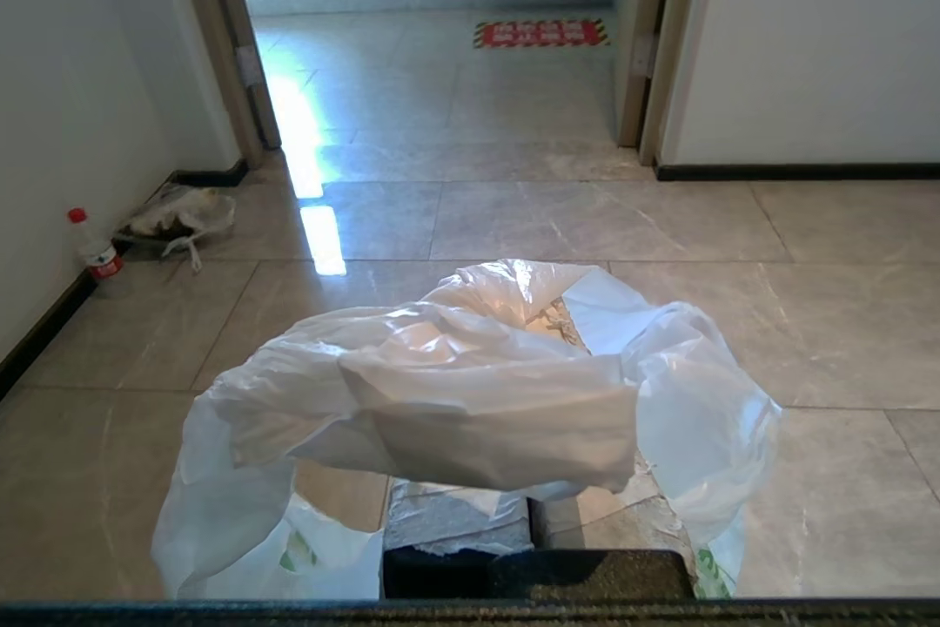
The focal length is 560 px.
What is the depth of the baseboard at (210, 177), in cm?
163.2
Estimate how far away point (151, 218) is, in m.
1.366
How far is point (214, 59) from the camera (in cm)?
151.1
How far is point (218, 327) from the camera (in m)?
1.188
